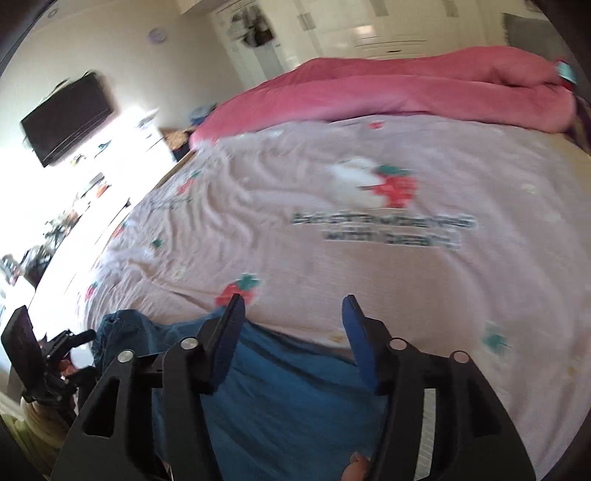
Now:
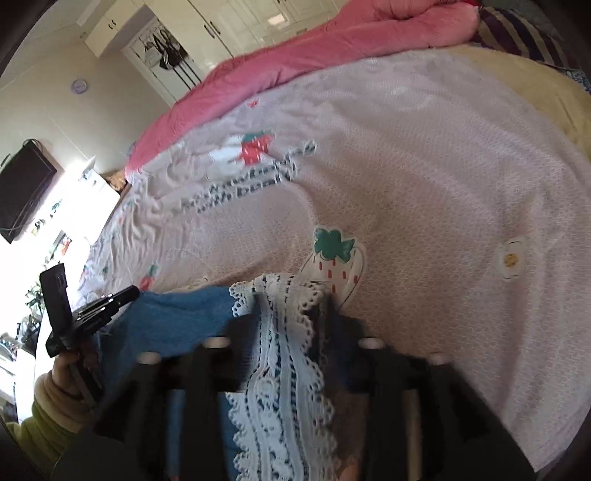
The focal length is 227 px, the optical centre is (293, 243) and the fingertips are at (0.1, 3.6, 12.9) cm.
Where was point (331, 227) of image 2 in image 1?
[508, 331]
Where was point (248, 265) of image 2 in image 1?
[414, 337]
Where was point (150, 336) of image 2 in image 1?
[262, 394]
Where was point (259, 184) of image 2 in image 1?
[409, 238]
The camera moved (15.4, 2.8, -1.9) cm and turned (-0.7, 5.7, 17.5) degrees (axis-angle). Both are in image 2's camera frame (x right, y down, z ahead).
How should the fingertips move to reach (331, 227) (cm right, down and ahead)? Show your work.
Match in image 1: (508, 331)
Lens distortion: too large to triangulate
Depth: about 17.6 cm
Right of the camera = (x - centre x) * depth / focal length = (331 - 293) * 17.6 / 227 = 2.9 cm
Down from the camera = (y - centre y) * depth / focal length = (227 - 243) * 17.6 / 227 = -1.2 cm
Offset = (right, down, depth) - fingertips = (2.9, -1.2, 17.6) - (0.1, 3.6, 12.9) = (2.8, -4.8, 4.7) cm
Would the fingertips close on that exact spot? no
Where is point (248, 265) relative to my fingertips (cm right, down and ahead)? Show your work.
Match in image 1: (414, 337)
Lens distortion: too large to triangulate
Depth: about 20.6 cm
Right of the camera = (x - centre x) * depth / focal length = (248 - 293) * 20.6 / 227 = -4.1 cm
Down from the camera = (y - centre y) * depth / focal length = (265 - 243) * 20.6 / 227 = 2.0 cm
Offset = (right, down, depth) - fingertips = (-4.1, 2.0, 20.6) - (0.1, 3.6, 12.9) = (-4.2, -1.6, 7.7) cm
Would the fingertips close on that exact spot? no
